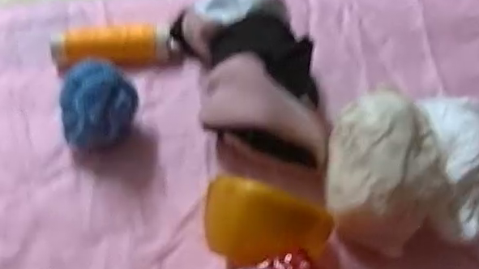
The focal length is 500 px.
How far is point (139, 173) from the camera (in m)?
0.185
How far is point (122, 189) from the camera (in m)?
0.181
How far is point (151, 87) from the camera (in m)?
0.211
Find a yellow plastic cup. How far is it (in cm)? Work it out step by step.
Location: (258, 217)
Edges: (203, 212), (326, 246)
Size in the image = √((326 - 203)² + (246 - 212)²) = 128 px
Actual size ≈ 3.8 cm
Depth = focal length × actual size / size in the image = 500 × 3.8 / 128 = 14.8 cm
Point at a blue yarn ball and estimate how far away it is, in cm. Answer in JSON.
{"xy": [97, 104], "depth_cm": 16.7}
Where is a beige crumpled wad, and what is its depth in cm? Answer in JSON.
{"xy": [379, 168], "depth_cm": 14.3}
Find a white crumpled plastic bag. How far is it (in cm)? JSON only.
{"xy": [476, 168], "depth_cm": 16.9}
